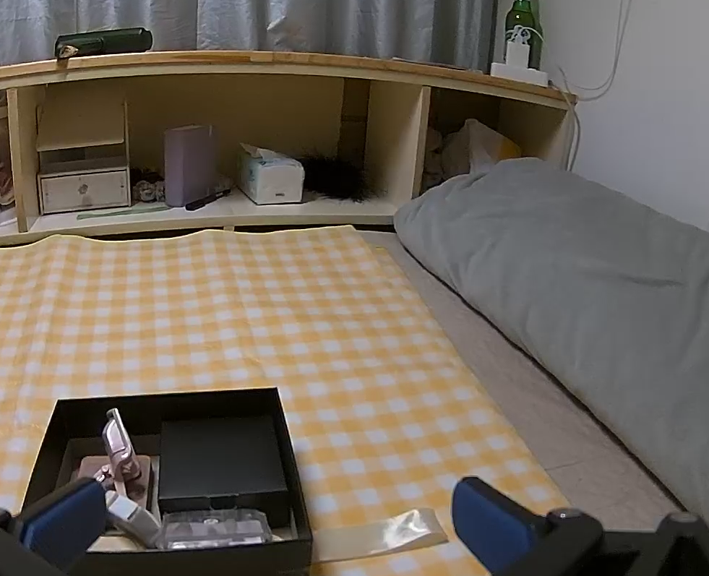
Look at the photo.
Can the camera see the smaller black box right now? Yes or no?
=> Yes
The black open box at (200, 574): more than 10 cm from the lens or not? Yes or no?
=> Yes
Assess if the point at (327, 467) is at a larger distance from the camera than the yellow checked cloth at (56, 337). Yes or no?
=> No
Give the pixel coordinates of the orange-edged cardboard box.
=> This image doesn't seem to have an orange-edged cardboard box in it.
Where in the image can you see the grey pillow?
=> (634, 316)
